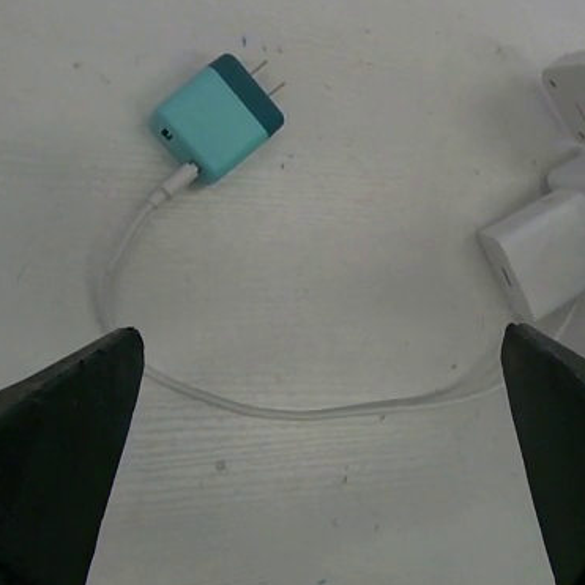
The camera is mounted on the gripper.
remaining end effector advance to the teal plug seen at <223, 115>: 5 in.
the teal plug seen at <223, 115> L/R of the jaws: Left.
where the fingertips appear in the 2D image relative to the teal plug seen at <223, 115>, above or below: Below.
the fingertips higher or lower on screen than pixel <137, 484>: Higher.
